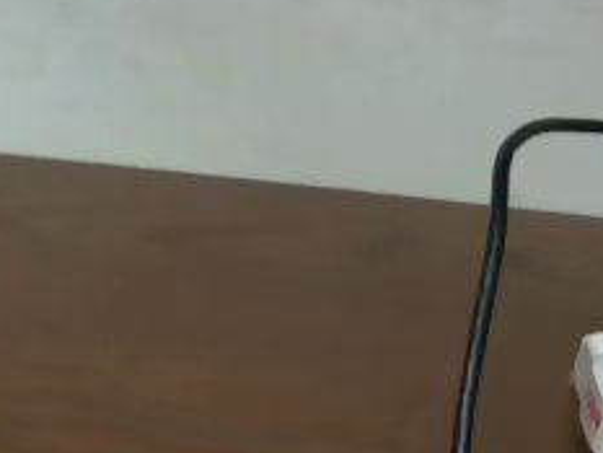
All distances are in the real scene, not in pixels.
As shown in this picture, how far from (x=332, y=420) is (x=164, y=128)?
325mm

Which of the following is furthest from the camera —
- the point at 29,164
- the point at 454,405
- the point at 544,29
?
the point at 29,164

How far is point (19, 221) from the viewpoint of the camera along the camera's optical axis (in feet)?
1.750

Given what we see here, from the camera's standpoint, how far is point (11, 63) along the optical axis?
0.621 metres

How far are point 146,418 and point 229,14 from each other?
31.9cm

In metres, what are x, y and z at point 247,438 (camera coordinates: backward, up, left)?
(-0.359, -0.092, 0.024)

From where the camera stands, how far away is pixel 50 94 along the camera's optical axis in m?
0.629

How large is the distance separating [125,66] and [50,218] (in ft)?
0.448

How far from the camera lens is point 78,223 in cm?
53.3

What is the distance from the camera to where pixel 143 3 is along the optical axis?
592 millimetres

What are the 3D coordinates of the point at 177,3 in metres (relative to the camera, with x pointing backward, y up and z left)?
(-0.589, 0.151, 0.085)

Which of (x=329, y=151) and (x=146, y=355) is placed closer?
(x=146, y=355)

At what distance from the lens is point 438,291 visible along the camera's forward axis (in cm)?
47.7

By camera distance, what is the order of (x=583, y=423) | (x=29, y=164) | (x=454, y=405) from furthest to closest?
(x=29, y=164) > (x=454, y=405) > (x=583, y=423)

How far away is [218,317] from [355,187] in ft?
0.731

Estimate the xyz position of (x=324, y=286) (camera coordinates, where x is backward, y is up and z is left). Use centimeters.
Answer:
(-47.8, -3.5, -1.3)

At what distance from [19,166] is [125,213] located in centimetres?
11.2

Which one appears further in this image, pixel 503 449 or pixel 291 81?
pixel 291 81

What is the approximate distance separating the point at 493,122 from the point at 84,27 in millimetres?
296

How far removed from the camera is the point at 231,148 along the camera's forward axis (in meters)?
0.632

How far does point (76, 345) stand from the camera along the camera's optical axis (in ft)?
1.364

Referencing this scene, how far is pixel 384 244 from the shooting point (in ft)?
1.719

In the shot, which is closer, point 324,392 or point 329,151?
point 324,392
